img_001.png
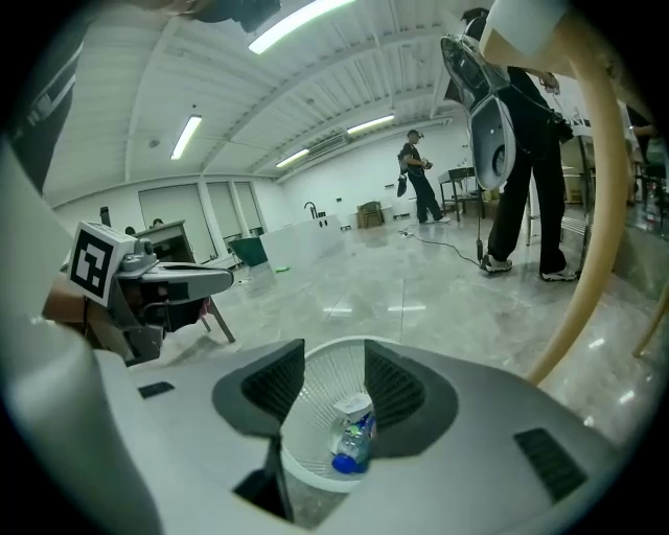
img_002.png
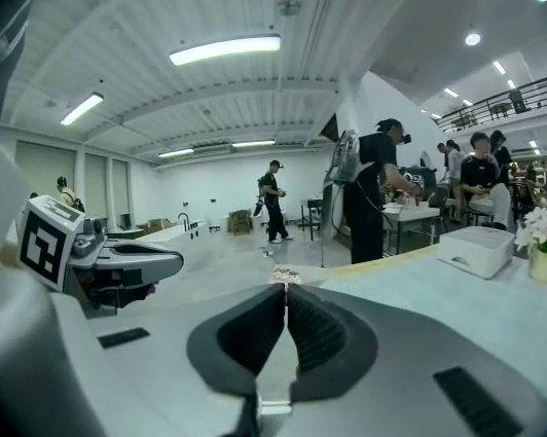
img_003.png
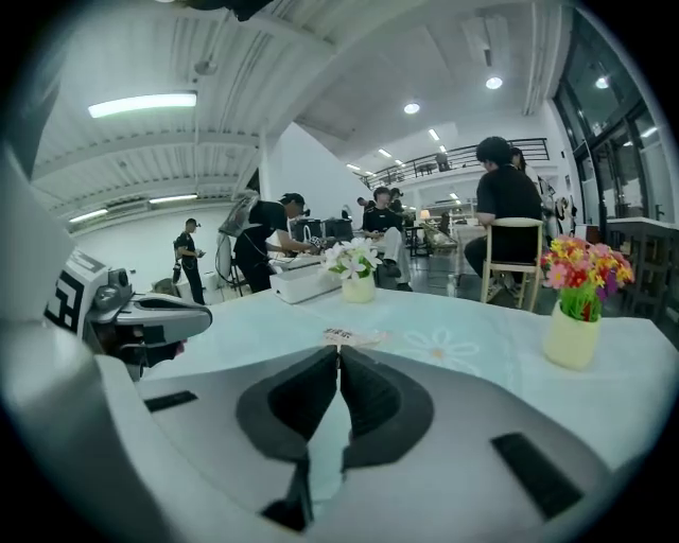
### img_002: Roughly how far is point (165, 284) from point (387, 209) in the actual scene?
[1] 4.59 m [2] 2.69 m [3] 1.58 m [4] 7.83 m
[2]

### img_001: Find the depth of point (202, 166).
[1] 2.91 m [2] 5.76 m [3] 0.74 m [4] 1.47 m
[1]

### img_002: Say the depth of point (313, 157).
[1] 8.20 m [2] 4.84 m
[2]

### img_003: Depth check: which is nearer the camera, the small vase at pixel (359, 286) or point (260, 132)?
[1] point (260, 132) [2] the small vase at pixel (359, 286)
[2]

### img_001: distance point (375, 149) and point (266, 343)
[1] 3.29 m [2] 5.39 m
[2]

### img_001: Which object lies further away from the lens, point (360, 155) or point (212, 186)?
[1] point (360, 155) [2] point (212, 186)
[1]

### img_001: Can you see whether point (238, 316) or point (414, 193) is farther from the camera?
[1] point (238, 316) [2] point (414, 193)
[2]

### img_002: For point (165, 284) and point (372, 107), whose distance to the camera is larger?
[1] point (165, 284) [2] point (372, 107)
[2]

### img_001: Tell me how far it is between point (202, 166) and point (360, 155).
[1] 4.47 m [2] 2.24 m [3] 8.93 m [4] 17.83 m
[1]

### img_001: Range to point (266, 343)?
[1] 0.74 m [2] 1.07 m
[1]

